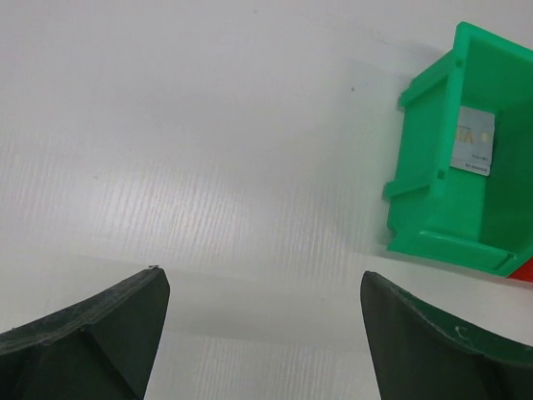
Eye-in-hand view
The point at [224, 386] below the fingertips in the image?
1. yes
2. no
1. yes
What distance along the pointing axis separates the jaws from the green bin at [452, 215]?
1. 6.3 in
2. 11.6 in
1. 6.3 in
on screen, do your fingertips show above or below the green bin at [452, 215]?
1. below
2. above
1. below
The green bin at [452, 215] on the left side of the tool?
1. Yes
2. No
2. No
